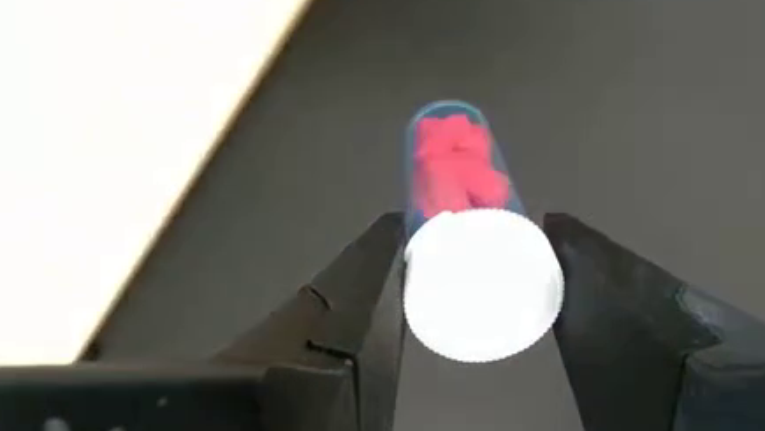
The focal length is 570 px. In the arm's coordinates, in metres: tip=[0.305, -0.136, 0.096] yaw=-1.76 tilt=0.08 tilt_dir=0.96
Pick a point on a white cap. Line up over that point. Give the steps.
White cap: at (482, 291)
Where the gripper would land: (488, 248)
Gap right in the image ≈ -0.002 m
Gap up in the image ≈ 0.004 m
Image right, in the arm's axes = (cos(yaw), sin(yaw)) = (cos(-1.76), sin(-1.76)) = (-0.188, -0.982)
Image up, in the arm's axes = (-sin(yaw), cos(yaw)) = (0.982, -0.188)
Move = gap right × image right + gap up × image up = -0.002 × (-0.188, -0.982) + 0.004 × (0.982, -0.188) = (0.004, 0.001) m
New position = tip + move = (0.305, -0.136) + (0.004, 0.001) = (0.309, -0.135) m
Length of the move = √(0.004² + 0.001²) = 0.004 m
Lined up before the move (within 0.02 m)? 0.004 < 0.02, so yes
